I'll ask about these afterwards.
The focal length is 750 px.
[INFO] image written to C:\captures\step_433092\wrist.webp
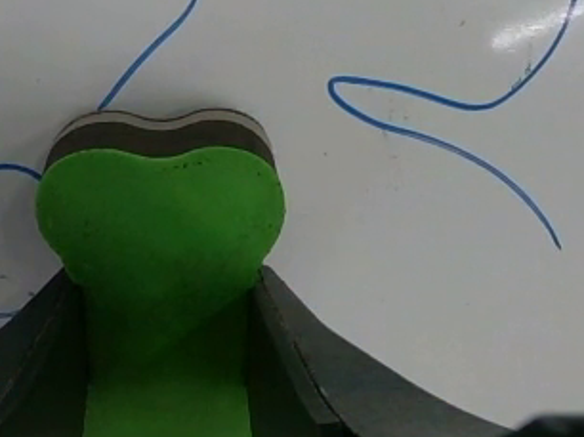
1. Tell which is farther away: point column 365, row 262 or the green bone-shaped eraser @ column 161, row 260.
point column 365, row 262
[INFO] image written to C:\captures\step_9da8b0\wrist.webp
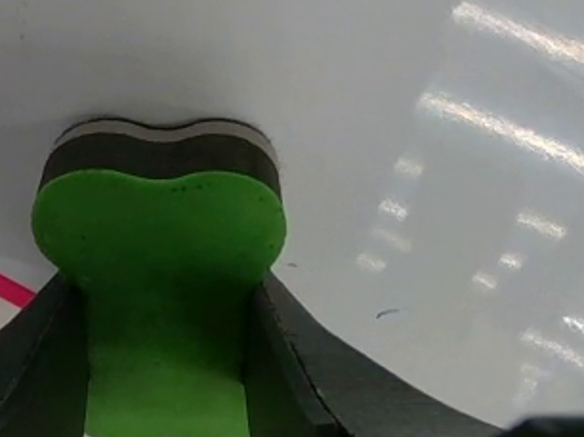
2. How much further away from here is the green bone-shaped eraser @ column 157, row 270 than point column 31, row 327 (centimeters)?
2.3 centimetres
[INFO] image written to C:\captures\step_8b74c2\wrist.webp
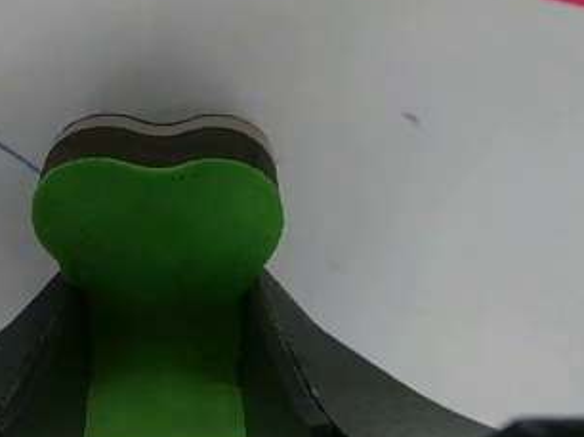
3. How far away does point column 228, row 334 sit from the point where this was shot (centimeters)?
13.3 centimetres
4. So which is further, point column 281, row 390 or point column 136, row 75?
point column 136, row 75
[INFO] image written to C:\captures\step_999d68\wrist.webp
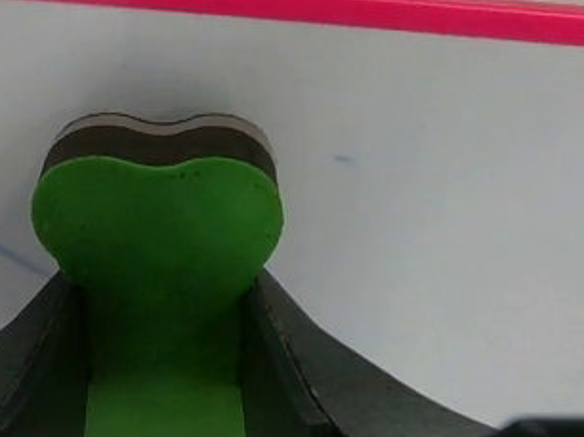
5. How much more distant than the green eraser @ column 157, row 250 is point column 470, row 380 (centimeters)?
4.3 centimetres
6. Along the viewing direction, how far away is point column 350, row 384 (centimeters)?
9.1 centimetres
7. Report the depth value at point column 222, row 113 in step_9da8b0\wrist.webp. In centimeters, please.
13.4 centimetres
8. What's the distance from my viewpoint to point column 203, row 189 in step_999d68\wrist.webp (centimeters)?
12.1 centimetres
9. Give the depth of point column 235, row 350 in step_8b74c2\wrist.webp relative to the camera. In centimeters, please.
13.6 centimetres
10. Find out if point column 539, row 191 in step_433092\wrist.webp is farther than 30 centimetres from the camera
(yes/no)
no
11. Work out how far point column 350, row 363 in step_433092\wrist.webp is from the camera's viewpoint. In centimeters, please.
9.9 centimetres
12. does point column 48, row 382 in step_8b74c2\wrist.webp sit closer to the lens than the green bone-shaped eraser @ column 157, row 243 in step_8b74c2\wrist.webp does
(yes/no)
yes
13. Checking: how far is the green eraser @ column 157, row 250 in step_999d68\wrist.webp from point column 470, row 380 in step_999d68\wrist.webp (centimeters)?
8.0 centimetres
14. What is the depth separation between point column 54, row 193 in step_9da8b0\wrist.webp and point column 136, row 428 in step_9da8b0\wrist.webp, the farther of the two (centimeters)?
3.4 centimetres
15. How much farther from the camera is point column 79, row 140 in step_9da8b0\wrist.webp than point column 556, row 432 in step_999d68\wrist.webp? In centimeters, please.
8.6 centimetres
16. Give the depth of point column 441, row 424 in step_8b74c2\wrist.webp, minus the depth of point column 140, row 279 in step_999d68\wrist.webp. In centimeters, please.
-5.0 centimetres
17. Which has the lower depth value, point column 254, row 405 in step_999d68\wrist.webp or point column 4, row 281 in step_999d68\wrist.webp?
point column 254, row 405 in step_999d68\wrist.webp
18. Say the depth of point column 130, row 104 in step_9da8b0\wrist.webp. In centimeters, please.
13.3 centimetres
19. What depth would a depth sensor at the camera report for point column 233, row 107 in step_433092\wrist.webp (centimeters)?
13.0 centimetres
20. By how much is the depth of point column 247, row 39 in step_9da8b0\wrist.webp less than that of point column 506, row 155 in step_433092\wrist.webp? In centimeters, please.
2.2 centimetres
